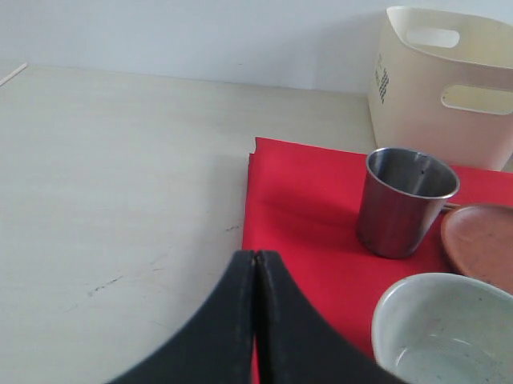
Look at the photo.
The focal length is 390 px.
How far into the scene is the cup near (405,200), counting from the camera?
Roughly 31.5 cm.
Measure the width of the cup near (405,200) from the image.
I'd say 6.5 cm.
